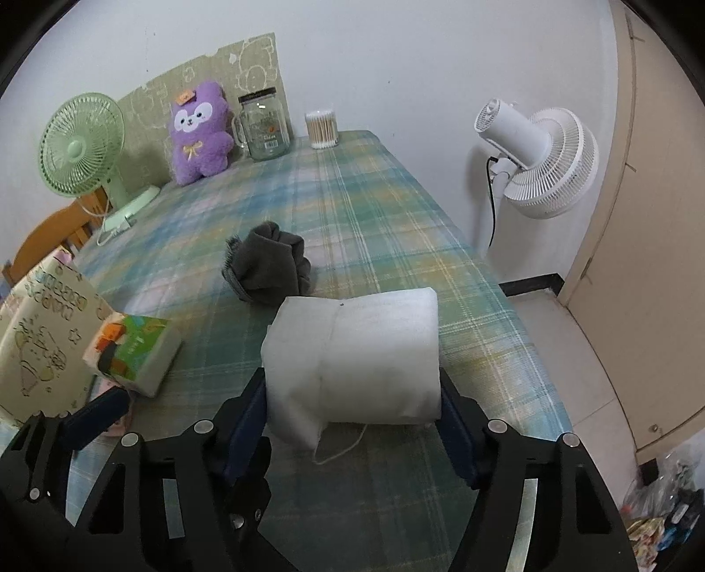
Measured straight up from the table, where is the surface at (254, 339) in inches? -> 0.0 inches.
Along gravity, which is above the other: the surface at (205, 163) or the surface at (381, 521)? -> The surface at (205, 163).
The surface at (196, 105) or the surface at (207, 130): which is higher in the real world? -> The surface at (196, 105).
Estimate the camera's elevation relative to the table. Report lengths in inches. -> 5.1 inches.
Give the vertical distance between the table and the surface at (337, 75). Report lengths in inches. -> 5.5 inches.
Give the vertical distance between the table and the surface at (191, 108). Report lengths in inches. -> 6.1 inches.
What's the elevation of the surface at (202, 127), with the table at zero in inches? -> 4.1 inches.
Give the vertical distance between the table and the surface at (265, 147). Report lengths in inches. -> 1.0 inches.
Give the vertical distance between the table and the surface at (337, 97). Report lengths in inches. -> 3.4 inches.
